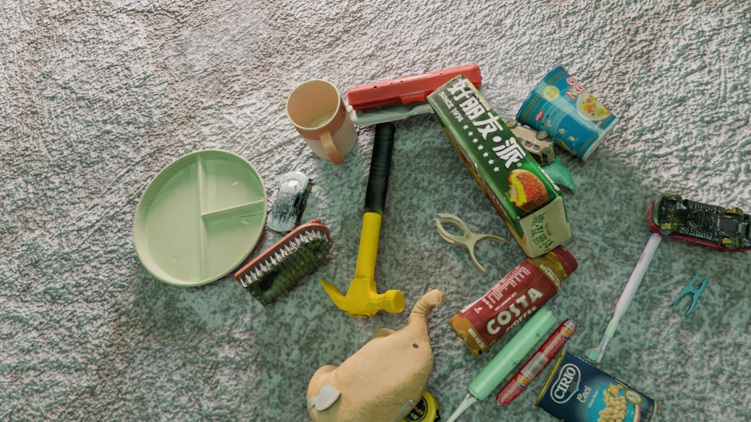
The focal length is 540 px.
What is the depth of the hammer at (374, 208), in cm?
76.9
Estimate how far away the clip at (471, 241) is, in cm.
74.1
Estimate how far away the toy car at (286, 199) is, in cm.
82.3
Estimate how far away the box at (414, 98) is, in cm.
81.8
